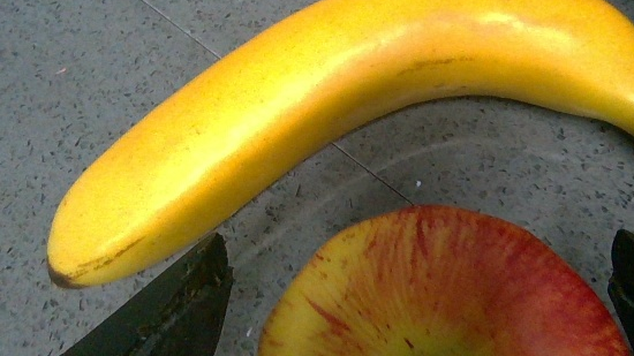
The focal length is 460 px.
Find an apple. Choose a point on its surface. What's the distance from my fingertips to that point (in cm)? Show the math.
Where the fingertips would meet: at (408, 239), depth ≈ 10.2 cm
Apple: at (461, 320), depth ≈ 7.4 cm
Ahead = object depth − fingertip depth = 7.4 − 10.2 = -2.8 cm
Right of the fingertips ≈ 0.6 cm
Down from the fingertips ≈ 0.7 cm
Straight-line distance = √(ahead² + right² + down²) = √((-2.8)² + 0.6² + 0.7²) = 2.9 cm
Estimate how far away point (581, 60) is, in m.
0.130
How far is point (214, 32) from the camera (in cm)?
19.3
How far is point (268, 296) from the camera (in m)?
0.143
